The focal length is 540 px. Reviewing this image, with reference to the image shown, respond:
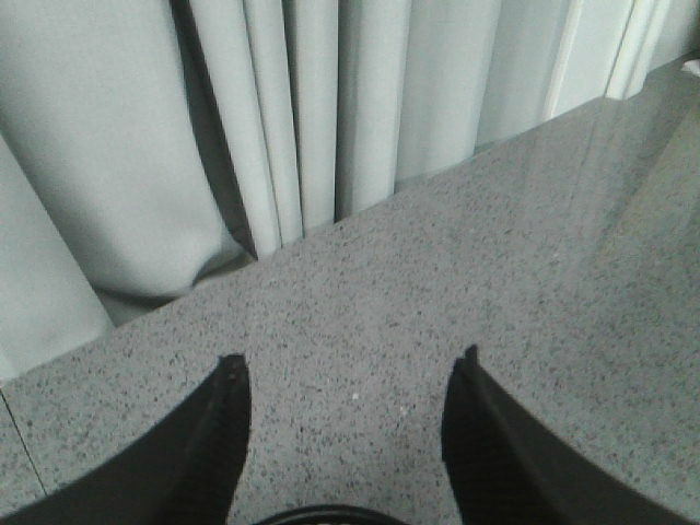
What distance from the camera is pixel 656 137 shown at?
1.861 ft

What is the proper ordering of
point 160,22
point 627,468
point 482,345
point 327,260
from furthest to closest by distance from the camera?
point 327,260
point 482,345
point 160,22
point 627,468

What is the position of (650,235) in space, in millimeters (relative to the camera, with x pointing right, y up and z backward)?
(234, 4, -426)

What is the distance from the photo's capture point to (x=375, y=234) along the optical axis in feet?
1.364

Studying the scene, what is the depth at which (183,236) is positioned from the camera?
376mm

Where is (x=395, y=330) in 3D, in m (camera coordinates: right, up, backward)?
(0.028, -0.056, -0.335)

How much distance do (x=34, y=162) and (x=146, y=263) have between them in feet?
0.338

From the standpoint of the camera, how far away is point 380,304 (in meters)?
0.353

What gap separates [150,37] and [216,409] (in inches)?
10.26

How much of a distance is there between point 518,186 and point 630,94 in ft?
0.930

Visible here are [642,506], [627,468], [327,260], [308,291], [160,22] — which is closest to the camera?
[642,506]

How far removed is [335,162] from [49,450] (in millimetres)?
273

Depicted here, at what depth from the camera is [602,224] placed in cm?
43.7

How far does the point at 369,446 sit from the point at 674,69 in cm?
71.6

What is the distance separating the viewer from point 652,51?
635mm

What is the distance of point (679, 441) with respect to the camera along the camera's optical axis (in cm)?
27.8

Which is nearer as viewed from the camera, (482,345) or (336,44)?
(482,345)

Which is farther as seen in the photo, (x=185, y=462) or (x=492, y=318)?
(x=492, y=318)

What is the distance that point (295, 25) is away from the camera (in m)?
0.351

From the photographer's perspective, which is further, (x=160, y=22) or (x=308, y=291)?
(x=308, y=291)

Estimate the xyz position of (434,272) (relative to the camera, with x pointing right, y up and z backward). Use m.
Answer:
(0.059, -0.023, -0.380)

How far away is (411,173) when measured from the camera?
523 millimetres

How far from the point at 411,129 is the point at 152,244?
0.824ft
